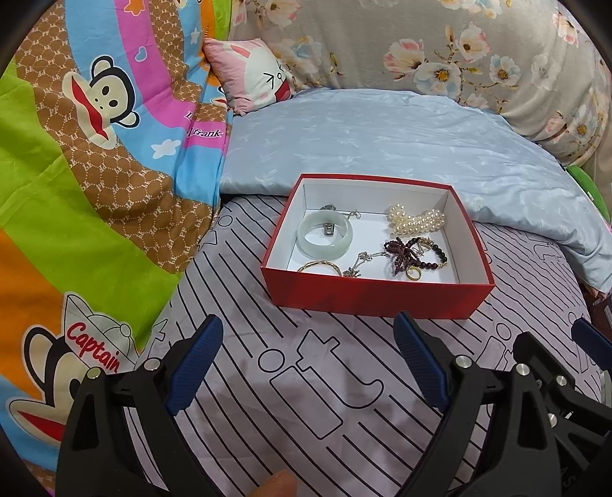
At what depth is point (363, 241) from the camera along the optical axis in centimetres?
31.2

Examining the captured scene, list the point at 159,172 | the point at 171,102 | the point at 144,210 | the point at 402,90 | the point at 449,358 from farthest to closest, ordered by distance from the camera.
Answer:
the point at 402,90 → the point at 171,102 → the point at 159,172 → the point at 144,210 → the point at 449,358

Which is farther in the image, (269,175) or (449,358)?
(269,175)

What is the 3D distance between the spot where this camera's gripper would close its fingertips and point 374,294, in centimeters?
9.6

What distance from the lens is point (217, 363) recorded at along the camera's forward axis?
8.11 inches

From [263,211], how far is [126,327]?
27.3 cm

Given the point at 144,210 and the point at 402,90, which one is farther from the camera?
the point at 402,90

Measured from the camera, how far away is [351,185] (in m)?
0.329

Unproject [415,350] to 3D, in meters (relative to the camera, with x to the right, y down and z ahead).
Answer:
(0.046, 0.043, 0.084)

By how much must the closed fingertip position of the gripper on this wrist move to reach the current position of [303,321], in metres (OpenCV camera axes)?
(-0.002, 0.042, 0.107)

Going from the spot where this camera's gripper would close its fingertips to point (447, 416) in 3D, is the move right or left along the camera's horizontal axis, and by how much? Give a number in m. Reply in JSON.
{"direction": "right", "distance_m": 0.040}

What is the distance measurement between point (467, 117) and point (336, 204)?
2.608 ft

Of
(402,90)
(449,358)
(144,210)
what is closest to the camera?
(449,358)

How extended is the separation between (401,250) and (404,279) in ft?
0.126

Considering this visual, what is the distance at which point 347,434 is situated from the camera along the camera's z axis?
15.5cm

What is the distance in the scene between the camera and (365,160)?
40.6 centimetres

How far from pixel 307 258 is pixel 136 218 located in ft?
0.938

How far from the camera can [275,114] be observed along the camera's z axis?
66.8 centimetres

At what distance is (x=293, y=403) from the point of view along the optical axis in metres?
0.179

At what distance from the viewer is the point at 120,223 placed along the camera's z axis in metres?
0.281

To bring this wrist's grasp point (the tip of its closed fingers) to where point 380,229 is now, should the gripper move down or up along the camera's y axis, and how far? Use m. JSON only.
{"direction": "up", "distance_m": 0.062}

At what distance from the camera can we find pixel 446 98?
746mm

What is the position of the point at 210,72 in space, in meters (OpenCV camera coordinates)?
(-0.342, -0.632, 0.619)

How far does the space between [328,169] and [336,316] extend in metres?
0.251

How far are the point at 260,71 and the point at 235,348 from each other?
887mm

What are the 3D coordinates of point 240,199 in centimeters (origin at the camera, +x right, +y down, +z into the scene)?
(-11.7, -8.7, 40.3)
